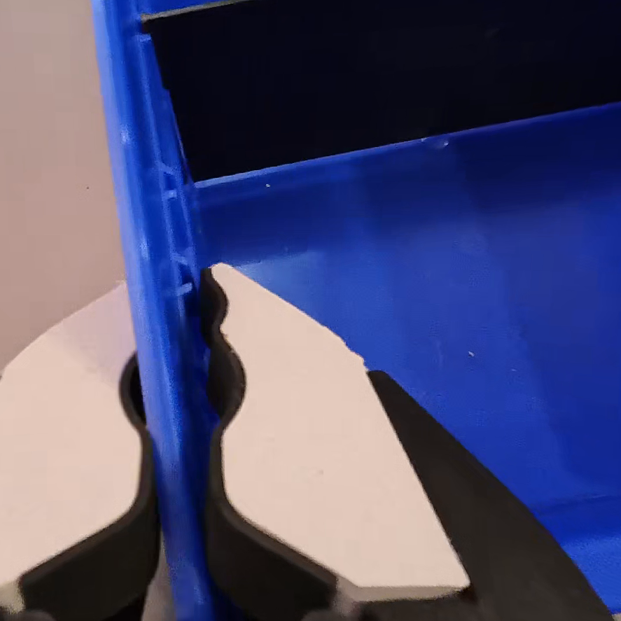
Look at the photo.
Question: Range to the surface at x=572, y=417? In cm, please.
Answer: About 19.5 centimetres from the camera.

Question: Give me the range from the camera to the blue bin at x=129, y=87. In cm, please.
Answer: Depth: 11.4 centimetres.

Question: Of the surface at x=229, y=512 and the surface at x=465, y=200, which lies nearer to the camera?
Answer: It looks like the surface at x=229, y=512 is nearer.

